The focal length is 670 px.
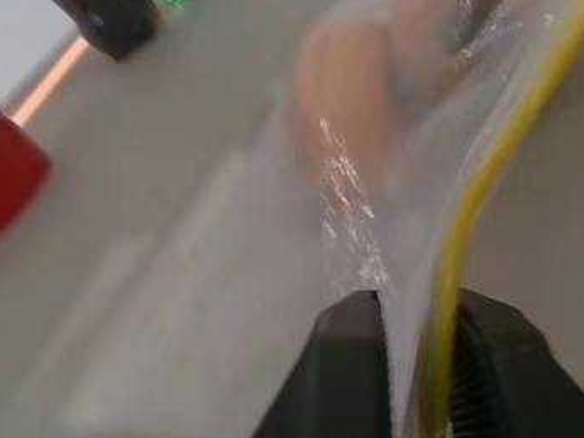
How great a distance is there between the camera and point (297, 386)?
71 millimetres

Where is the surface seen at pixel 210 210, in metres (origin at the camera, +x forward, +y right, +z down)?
(0.273, -0.032, -0.003)

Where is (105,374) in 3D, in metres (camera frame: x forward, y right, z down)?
(0.230, -0.063, 0.053)

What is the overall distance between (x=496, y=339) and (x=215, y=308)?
0.503ft

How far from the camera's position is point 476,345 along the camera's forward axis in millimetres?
74

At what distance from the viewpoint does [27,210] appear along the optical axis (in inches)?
16.09

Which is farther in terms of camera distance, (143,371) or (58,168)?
(58,168)

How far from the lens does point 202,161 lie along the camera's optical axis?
313 mm

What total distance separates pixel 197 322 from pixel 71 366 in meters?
0.06

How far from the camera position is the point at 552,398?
0.07m

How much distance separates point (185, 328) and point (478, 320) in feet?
0.51

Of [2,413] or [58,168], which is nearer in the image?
[2,413]

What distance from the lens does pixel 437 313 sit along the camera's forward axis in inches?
3.30

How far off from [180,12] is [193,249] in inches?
12.66

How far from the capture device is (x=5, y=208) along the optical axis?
16.05 inches

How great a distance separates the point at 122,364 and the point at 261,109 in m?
0.14

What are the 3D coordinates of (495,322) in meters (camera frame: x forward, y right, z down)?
(0.078, 0.024, 0.012)

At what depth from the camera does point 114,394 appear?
0.717 ft

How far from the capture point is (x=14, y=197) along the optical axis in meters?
0.41

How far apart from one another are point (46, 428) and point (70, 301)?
0.233 feet
